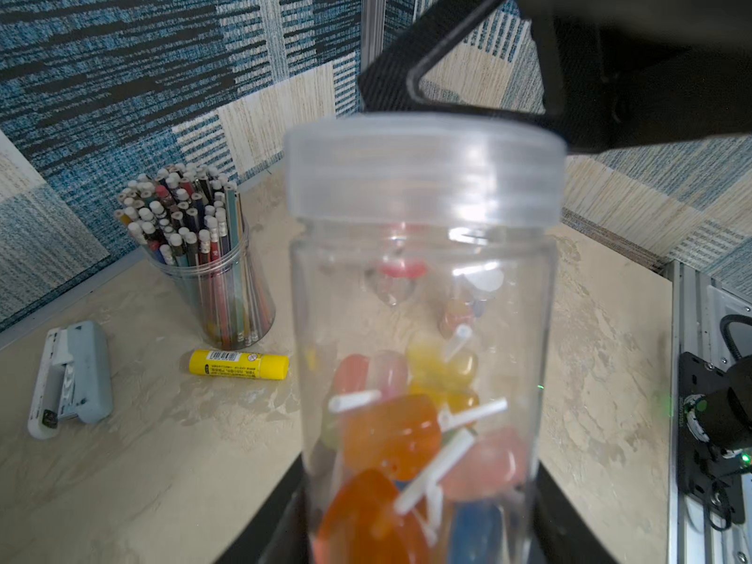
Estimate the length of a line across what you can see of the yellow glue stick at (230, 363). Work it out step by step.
Actual span ≈ 10.0 cm
Edges: (189, 361), (288, 368)
Apparent span = √((288 − 189)² + (368 − 361)²) = 99 px
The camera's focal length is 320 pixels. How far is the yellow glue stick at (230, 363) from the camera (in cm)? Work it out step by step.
Distance = focal length × actual span ÷ apparent span = 320 × 10.0 ÷ 99 = 32.3 cm
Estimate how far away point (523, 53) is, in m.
0.529
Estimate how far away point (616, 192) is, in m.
0.593
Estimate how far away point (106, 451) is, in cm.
29.5
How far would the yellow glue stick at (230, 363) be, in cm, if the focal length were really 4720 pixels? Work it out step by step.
Distance = focal length × actual span ÷ apparent span = 4720 × 10.0 ÷ 99 = 476.8 cm
